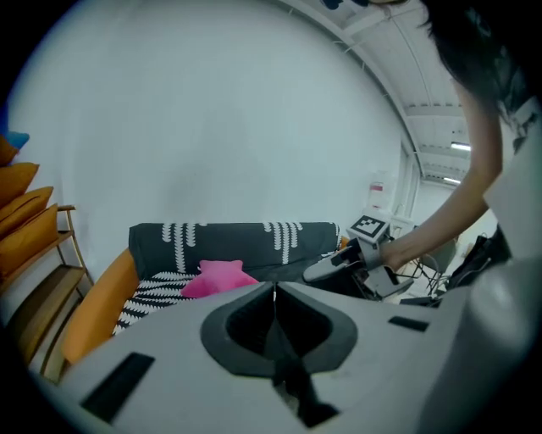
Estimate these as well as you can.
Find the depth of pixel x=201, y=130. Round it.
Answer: 55 centimetres
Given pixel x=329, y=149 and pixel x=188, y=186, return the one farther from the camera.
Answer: Pixel x=329, y=149
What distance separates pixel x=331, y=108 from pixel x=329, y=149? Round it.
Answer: 38 centimetres
